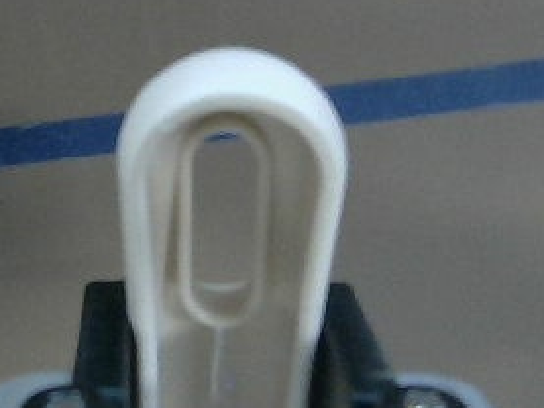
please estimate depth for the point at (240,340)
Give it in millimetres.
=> 159
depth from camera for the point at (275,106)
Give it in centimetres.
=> 12.9
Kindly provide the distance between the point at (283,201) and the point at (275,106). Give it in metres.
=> 0.022
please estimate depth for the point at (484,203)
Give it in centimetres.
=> 22.6
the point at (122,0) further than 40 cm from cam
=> No
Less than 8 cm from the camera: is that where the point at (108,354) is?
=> No
